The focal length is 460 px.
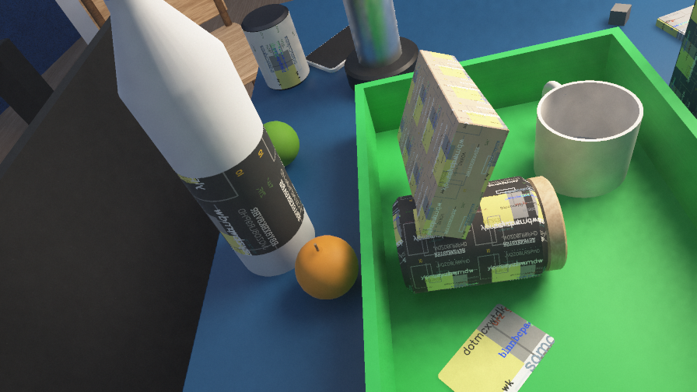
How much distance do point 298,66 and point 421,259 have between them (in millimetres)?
442

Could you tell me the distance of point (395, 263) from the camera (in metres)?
0.460

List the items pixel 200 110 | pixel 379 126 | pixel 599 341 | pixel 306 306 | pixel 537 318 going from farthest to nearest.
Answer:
pixel 379 126 → pixel 306 306 → pixel 537 318 → pixel 599 341 → pixel 200 110

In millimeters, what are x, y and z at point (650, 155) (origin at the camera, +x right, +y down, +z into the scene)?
(306, -41, 464)

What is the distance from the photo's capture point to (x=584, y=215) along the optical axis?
44.3 cm

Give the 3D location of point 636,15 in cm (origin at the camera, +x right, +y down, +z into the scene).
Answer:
(39.9, -24.9, 63.3)

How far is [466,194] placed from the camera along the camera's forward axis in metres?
0.341

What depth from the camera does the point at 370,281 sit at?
0.368 m

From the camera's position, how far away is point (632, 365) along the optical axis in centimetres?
34.7

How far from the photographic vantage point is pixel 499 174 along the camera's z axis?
0.502 m

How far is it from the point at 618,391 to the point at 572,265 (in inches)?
4.34

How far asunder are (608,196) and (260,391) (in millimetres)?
380

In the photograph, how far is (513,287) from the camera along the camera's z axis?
0.412 m

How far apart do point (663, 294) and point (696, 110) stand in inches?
9.01

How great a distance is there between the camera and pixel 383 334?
1.191 ft

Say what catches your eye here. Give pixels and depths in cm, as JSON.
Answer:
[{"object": "can", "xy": [276, 46], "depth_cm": 67.1}, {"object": "card", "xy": [497, 355], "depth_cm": 37.6}, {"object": "mug", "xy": [586, 120], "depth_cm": 48.7}, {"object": "box", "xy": [448, 145], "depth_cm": 32.5}]

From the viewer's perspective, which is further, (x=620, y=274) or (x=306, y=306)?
(x=306, y=306)

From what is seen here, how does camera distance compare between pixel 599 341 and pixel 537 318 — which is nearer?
pixel 599 341
